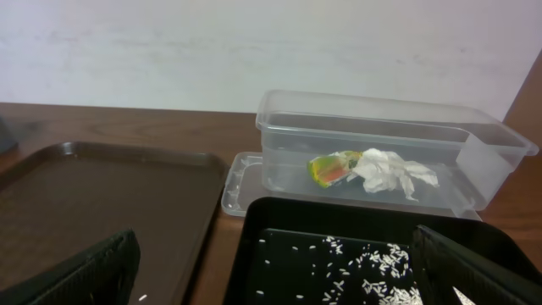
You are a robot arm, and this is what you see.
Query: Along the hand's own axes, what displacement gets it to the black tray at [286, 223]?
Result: Right 20 millimetres, down 137 millimetres, forward 183 millimetres.
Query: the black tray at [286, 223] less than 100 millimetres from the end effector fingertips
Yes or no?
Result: No.
